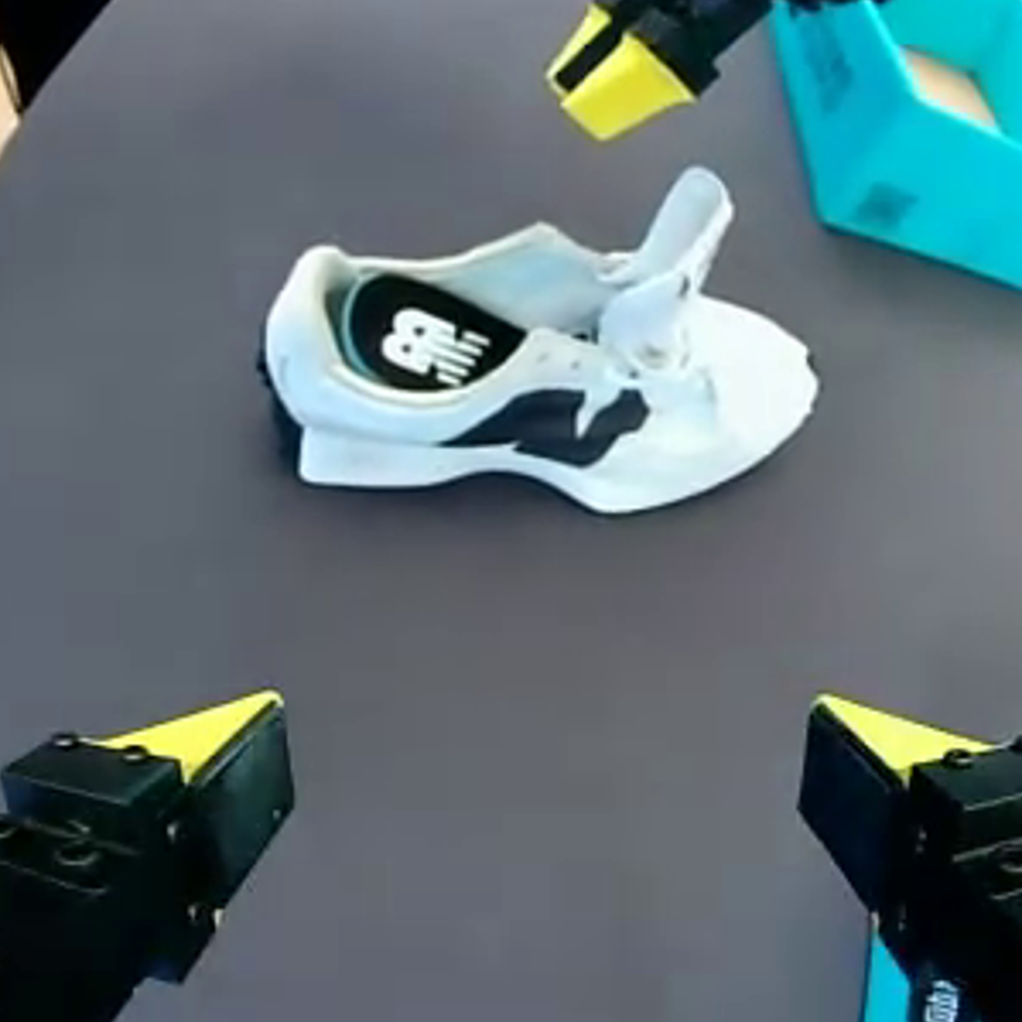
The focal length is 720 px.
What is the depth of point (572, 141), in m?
0.493
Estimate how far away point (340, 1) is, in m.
0.525
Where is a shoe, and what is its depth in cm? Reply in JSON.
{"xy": [538, 357], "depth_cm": 28.7}
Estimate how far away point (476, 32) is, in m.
0.532
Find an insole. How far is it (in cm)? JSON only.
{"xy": [415, 340], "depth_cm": 31.7}
